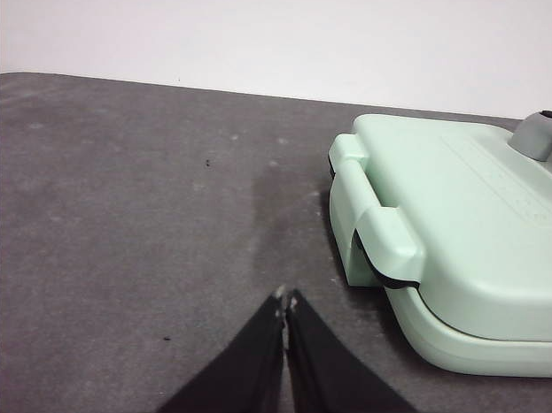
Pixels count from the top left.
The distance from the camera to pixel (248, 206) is 15.4 inches.
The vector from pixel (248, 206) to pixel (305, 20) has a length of 15.6 inches.
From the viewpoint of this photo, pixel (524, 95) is 28.9 inches away.
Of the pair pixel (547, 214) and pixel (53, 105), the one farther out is pixel (53, 105).
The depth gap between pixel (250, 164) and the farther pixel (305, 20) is 6.8 inches.
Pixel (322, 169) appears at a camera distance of 18.9 inches.
